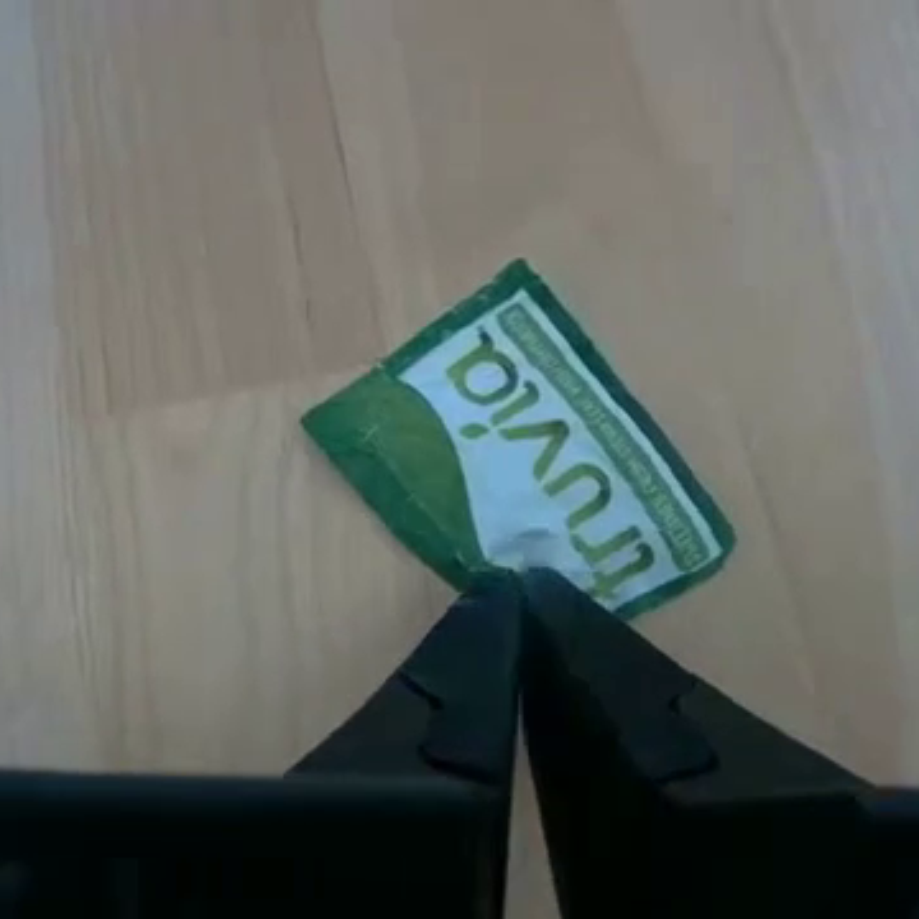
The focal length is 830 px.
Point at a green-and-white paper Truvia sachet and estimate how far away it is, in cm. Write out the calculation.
Location: (534, 509)
Edges: (412, 340), (630, 616)
Span in pixels = √((630 − 412)² + (616 − 340)²) = 352 px
Real span ≈ 4.3 cm
Distance = focal length × real span ÷ span in pixels = 830 × 4.3 ÷ 352 = 10.1 cm
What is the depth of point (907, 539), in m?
0.098
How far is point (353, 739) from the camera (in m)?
0.064
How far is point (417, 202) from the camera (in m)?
0.109
